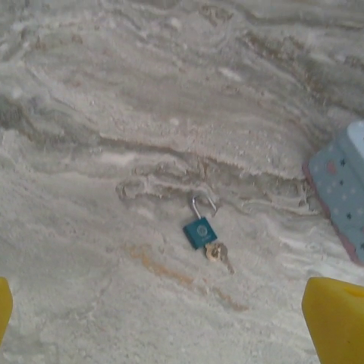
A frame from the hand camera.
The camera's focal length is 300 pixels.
(1) left/right distance from the fingertips to the small brass key at pixel column 217, row 252
Solution: 6.1cm to the right
(2) How far off is the silver shackle at pixel column 203, row 203 from the hand's fingertips?
Solution: 20.9cm
